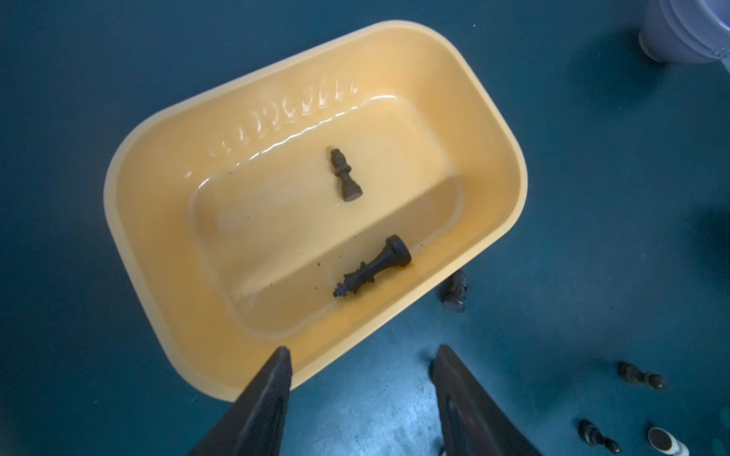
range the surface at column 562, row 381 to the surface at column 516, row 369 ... 4.3 cm.
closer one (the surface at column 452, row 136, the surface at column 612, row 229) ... The surface at column 452, row 136.
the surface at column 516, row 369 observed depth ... 21.1 cm.
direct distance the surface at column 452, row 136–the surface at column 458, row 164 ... 2.3 cm.
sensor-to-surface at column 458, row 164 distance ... 22.3 cm.
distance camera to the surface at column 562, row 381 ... 21.5 cm.
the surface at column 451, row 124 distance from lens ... 21.1 cm.
